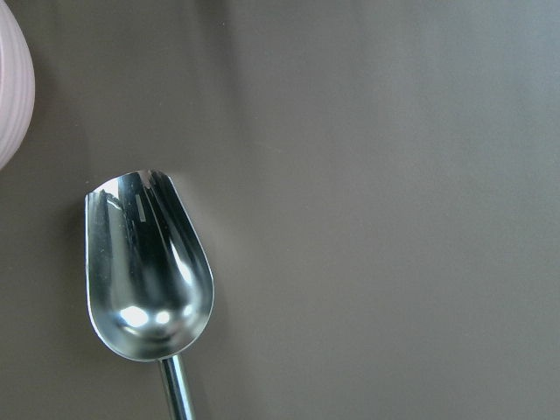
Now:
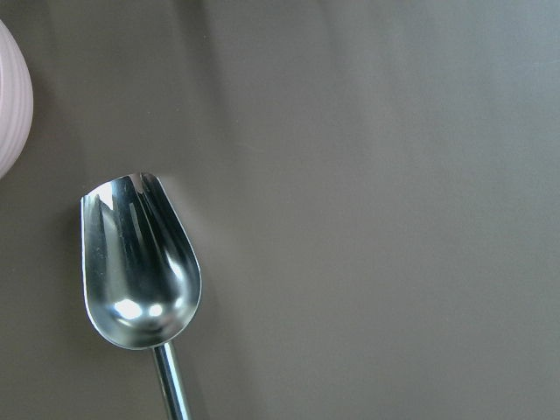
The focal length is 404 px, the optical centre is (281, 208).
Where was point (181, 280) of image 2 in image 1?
[191, 285]
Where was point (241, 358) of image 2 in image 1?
[252, 368]
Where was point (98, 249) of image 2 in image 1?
[102, 251]
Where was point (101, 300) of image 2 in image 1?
[105, 306]
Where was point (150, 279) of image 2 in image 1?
[157, 284]
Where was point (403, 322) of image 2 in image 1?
[423, 335]
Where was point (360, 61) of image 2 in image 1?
[389, 57]
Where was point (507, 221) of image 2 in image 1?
[536, 233]
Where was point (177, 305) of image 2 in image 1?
[186, 313]
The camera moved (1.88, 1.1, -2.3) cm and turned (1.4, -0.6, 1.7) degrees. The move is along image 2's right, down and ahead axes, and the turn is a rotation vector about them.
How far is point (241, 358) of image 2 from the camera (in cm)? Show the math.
Match in image 1: (252, 368)
Lens distortion: small
Without the rotation = (252, 368) rotated by (-1.4, 0.6, -1.7) degrees = (261, 380)
Shift in y = 380 − 358 = 22 px
Pixels from centre = 380 − 208 = 172 px
Depth = (focal length × move down − pixels from centre × move ahead) ÷ shift = (404 × 1.1 − 172 × (-2.3)) ÷ 22 = (444.4 − (-395.6)) ÷ 22 = 840 ÷ 22 = 38.2 cm
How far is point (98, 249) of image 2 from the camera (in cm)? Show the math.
Match in image 1: (102, 251)
Lens distortion: small
Without the rotation = (102, 251) rotated by (-1.4, 0.6, -1.7) degrees = (108, 266)
Shift in y = 266 − 249 = 17 px
Pixels from centre = 266 − 208 = 58 px
Depth = (focal length × move down − pixels from centre × move ahead) ÷ shift = (404 × 1.1 − 58 × (-2.3)) ÷ 17 = (444.4 − (-133.4)) ÷ 17 = 577.8 ÷ 17 = 34.0 cm
